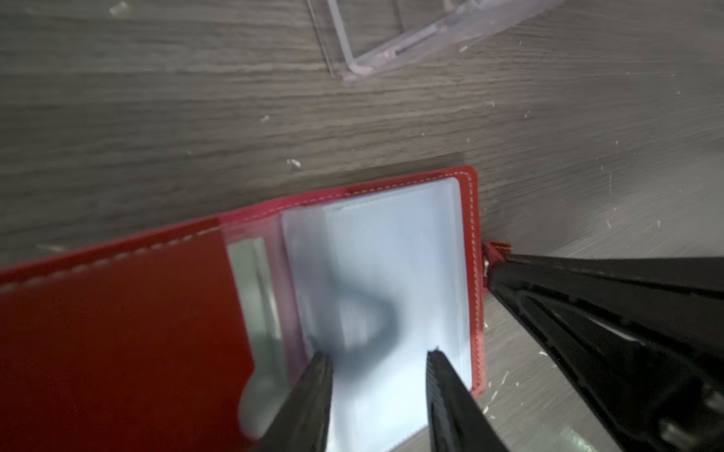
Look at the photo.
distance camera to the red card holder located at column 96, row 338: 7.5 centimetres
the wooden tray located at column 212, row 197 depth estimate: no wooden tray in view
